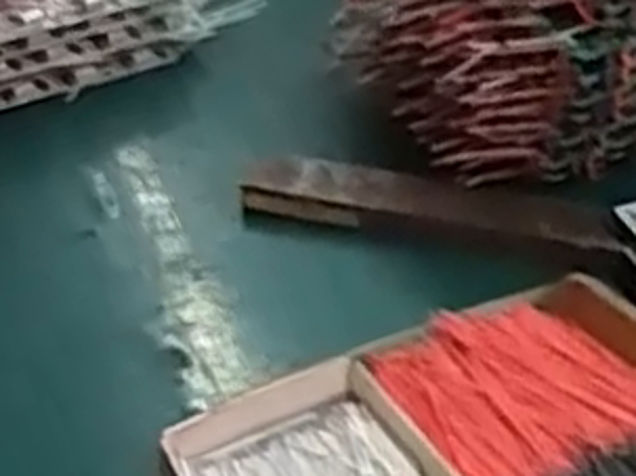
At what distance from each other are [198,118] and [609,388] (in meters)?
0.281

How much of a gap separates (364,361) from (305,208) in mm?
116

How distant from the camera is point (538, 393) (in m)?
0.574

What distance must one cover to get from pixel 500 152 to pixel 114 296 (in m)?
0.193

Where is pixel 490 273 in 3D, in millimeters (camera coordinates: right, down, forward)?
(76, 16, 640)

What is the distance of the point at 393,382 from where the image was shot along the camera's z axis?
0.574 m

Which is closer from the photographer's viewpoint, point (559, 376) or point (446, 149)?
point (559, 376)

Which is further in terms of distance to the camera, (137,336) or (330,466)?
(137,336)

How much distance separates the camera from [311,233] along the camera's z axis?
66.8cm

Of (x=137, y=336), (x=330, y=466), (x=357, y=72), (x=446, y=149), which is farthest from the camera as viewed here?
(x=357, y=72)

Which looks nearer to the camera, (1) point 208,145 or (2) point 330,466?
(2) point 330,466

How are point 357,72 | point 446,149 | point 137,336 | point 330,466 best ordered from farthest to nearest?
point 357,72 → point 446,149 → point 137,336 → point 330,466

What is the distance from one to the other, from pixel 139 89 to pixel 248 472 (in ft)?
0.944

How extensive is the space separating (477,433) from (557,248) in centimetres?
12.1

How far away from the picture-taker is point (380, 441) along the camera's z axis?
561mm

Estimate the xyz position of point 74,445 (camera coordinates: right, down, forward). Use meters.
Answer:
(-0.096, 0.082, 0.559)

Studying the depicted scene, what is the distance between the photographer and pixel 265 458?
0.550m

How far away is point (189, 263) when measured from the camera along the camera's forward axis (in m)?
0.655

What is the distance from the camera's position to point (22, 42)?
71.3 centimetres

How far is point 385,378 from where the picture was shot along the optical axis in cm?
57.6

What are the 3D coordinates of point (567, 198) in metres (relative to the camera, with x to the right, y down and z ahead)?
(0.117, -0.018, 0.684)

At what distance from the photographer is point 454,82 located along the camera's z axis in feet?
2.167
